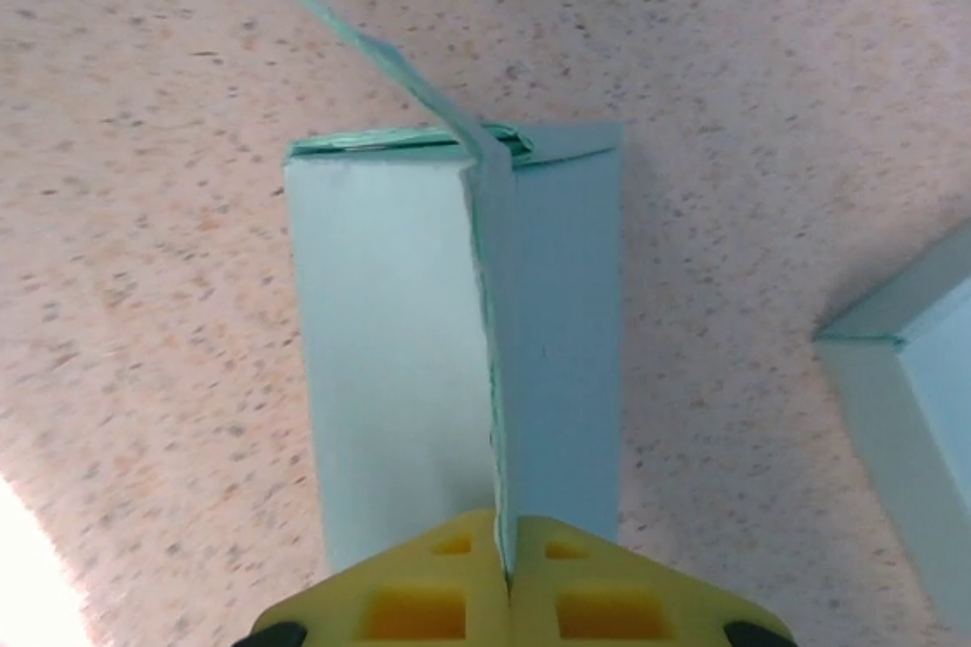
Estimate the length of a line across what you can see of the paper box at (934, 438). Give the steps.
Physical span ≈ 15.8 cm
Edges: (934, 245), (934, 604)
Apparent span = 604 - 245 = 359 px
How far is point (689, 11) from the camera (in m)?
0.268
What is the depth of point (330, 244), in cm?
11.0
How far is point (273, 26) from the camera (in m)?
0.218
